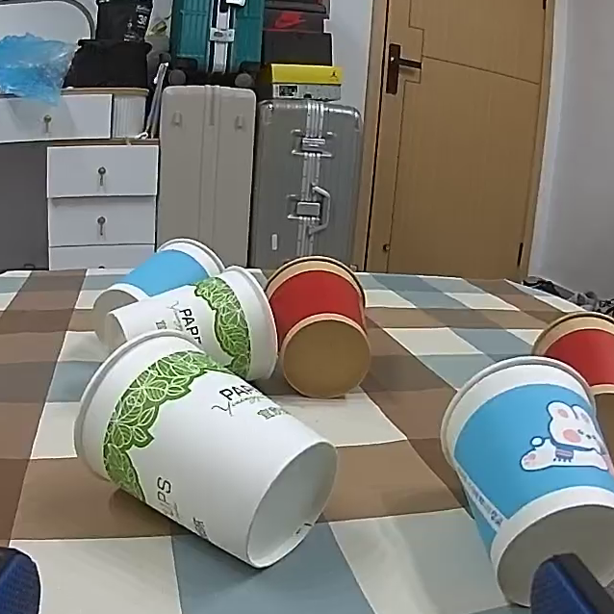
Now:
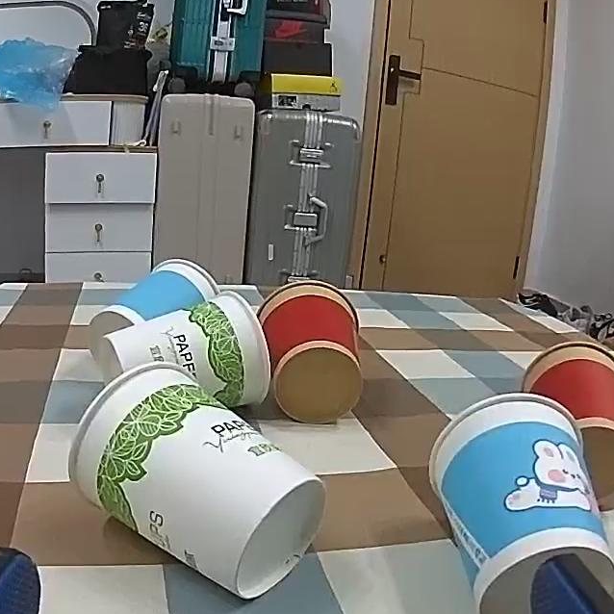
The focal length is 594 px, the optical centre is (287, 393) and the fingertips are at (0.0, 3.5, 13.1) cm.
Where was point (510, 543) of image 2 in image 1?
[527, 504]
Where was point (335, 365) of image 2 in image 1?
[343, 338]
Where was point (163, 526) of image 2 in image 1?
[171, 493]
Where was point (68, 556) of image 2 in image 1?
[75, 529]
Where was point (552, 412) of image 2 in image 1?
[566, 375]
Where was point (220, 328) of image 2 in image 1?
[227, 302]
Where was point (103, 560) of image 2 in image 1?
[110, 532]
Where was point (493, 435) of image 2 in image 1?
[506, 397]
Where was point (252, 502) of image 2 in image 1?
[262, 466]
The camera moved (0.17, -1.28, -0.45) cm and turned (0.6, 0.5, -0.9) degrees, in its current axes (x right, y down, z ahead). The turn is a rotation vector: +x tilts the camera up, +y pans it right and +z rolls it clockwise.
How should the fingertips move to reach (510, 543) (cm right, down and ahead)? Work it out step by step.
Match in image 1: (527, 504)
Lens distortion: too large to triangulate
Depth by eye ≈ 21.1 cm
Right of the camera ≈ 8.5 cm
Down from the camera ≈ 5.8 cm
From the fingertips = (right, down, depth) - fingertips = (8.5, 5.8, 21.1) - (0.0, 3.5, 13.1) = (8.5, 2.3, 8.0) cm
Would closing now pinch that exact spot? no
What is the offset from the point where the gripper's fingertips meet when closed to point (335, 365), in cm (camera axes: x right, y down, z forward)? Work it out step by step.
Match in image 1: (343, 338)
Lens distortion: small
Corrected for the turn = (343, 338) rotated by (-0.6, -0.5, 0.9) degrees = (339, 345)
Parallax in y = 345 - 365 = -20 px
Pixels from centre = 345 - 393 = -48 px
Depth = (focal length * move down - pixels from centre * move ahead) / parallax = (594 * (-1.28) - (-48) * (-0.45)) / (-20) = (-760.32 - 21.6) / (-20) = -781.92 / (-20) = 39.1 cm
Right of the camera = (x - centre x) * depth / focal length = (335 - 287) * 39.1 / 594 = 3.2 cm
Down from the camera = (y - centre y) * depth / focal length = (365 - 393) * 39.1 / 594 = -1.8 cm
From the fingertips = (right, down, depth) - fingertips = (3.2, -1.8, 39.1) - (0.0, 3.5, 13.1) = (3.2, -5.3, 26.0) cm
Would closing now pinch that exact spot? no
